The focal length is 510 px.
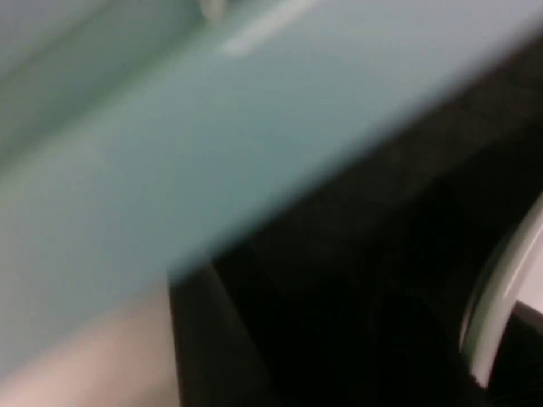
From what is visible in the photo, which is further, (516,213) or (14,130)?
(516,213)

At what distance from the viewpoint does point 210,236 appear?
0.12 metres

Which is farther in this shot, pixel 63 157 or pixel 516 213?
pixel 516 213

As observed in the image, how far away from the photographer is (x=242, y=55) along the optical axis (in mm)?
113

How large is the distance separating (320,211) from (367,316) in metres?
0.03

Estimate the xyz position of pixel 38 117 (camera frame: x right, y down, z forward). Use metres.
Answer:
(-0.049, -0.018, 0.107)

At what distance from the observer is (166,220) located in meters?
0.12

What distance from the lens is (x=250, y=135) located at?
118 millimetres

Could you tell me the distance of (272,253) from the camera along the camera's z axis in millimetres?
125

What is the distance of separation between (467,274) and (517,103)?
0.04 meters

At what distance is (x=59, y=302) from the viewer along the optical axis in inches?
4.72

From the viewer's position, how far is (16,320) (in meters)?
0.12

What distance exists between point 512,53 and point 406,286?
0.06 metres

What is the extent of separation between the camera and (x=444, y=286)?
0.450ft

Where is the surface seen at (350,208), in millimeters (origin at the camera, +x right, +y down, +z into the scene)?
(19, 1, 127)

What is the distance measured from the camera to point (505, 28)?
0.12m

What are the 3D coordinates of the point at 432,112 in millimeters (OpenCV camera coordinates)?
(39, -22, 125)

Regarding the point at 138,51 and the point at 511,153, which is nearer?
the point at 138,51

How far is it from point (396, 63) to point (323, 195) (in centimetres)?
3.5

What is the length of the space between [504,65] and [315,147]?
0.163 ft
